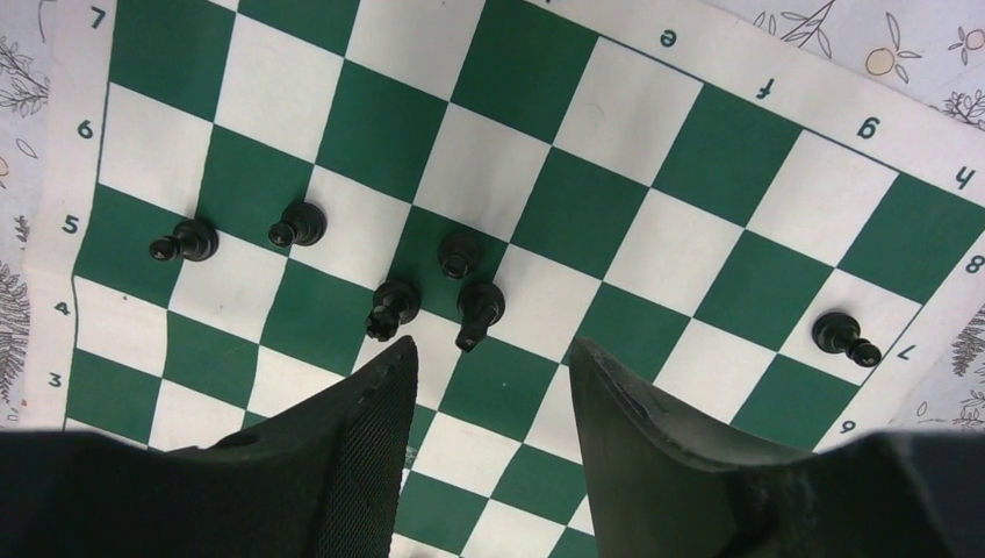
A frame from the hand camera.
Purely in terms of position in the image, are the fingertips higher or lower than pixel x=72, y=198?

lower

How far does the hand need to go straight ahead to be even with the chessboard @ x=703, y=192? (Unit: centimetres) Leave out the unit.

5.3

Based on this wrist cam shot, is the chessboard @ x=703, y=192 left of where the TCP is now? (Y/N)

N

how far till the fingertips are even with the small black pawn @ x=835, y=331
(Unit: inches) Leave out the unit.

0.8

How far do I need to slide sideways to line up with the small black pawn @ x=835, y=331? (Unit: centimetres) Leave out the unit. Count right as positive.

+12.3

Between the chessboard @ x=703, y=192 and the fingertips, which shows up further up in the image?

the chessboard @ x=703, y=192

